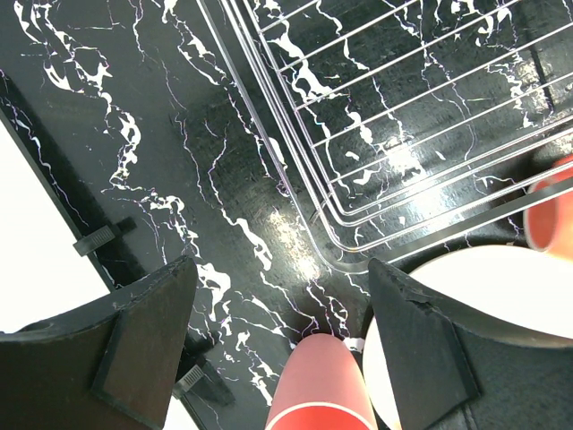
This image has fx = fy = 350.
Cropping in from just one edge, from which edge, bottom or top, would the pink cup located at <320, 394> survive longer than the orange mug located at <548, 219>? top
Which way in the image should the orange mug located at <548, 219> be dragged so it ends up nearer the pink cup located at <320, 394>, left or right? left
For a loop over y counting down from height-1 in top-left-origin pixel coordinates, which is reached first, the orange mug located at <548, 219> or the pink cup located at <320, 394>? the pink cup
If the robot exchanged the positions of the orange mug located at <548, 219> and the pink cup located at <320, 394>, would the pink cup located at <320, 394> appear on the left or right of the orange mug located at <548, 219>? right
